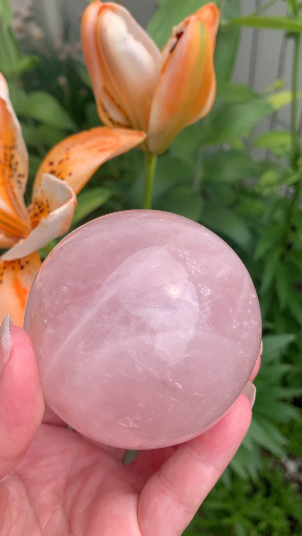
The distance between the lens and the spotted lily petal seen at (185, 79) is 9.0 inches.
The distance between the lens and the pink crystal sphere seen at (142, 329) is 7.3 inches.
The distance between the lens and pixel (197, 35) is 8.7 inches.
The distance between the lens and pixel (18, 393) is 7.1 inches.
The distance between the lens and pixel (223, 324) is 7.6 inches.
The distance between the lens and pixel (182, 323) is 7.3 inches.
